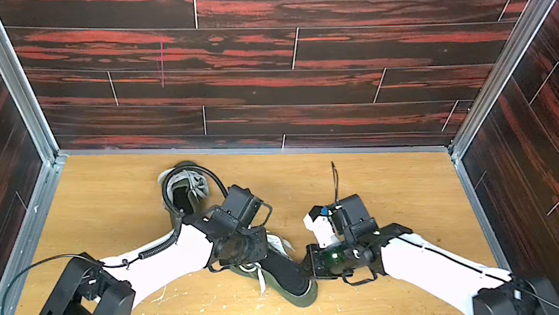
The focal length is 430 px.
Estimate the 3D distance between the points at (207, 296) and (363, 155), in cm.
61.6
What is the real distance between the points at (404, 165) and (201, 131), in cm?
58.1
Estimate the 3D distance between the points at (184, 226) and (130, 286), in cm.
16.5
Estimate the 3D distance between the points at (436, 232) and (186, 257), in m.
0.701
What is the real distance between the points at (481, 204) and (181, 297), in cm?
84.9
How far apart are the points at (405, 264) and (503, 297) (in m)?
0.151
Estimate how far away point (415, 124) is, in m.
1.183
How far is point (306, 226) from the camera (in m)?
0.879
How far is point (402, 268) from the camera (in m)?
0.620
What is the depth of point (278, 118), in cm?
116.3
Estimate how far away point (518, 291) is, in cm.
50.8
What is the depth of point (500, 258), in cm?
106.1
